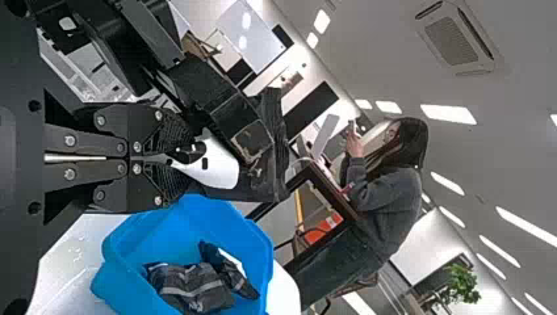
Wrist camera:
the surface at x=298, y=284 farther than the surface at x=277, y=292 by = 2.3 ft
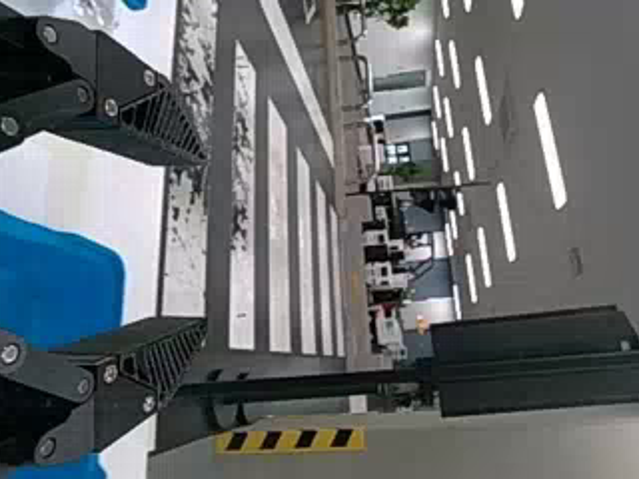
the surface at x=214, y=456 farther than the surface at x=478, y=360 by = 2.4 ft
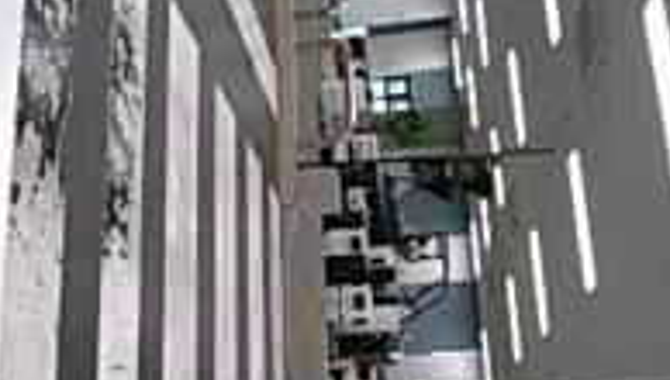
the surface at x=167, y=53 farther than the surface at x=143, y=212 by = 1.9 ft
